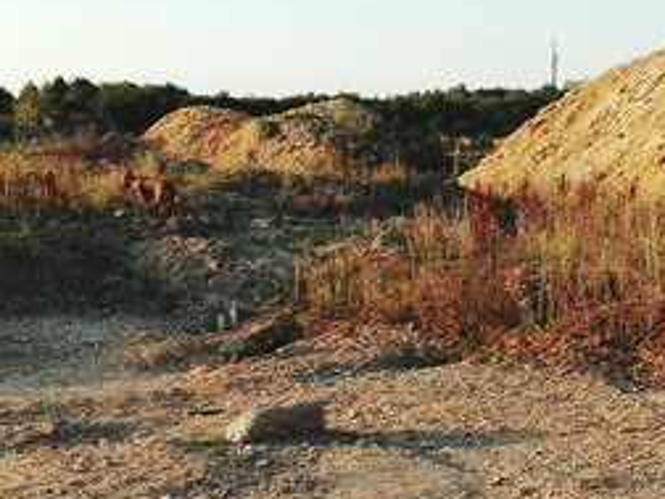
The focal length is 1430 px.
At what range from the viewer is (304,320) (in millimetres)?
10562

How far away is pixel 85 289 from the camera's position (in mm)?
13090

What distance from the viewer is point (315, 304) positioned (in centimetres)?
1086

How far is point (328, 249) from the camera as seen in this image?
12.6 meters

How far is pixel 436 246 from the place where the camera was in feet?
37.4

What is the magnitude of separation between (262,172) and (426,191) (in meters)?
2.13

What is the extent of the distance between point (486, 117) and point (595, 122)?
14.1 metres

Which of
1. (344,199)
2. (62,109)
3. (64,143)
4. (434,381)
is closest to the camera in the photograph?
(434,381)

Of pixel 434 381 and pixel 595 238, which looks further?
pixel 595 238

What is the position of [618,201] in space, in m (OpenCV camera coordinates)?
(2.57, -0.43, 12.72)

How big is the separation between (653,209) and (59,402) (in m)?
5.08

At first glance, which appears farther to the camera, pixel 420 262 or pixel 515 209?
pixel 515 209

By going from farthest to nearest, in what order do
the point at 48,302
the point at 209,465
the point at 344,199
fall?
1. the point at 344,199
2. the point at 48,302
3. the point at 209,465

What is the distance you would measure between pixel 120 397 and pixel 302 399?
1.23m

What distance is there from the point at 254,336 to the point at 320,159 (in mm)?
11769

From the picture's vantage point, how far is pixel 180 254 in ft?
44.0

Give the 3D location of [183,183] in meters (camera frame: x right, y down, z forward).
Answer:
(-1.70, -0.76, 16.89)

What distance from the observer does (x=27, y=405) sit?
8598 millimetres

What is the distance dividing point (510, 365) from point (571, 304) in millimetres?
874

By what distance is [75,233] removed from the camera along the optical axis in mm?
14139

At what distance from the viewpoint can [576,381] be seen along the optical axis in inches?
326

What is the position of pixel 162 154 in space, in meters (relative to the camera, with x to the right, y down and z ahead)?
(-2.90, -1.64, 25.35)

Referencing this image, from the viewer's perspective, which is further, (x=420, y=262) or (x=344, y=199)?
(x=344, y=199)
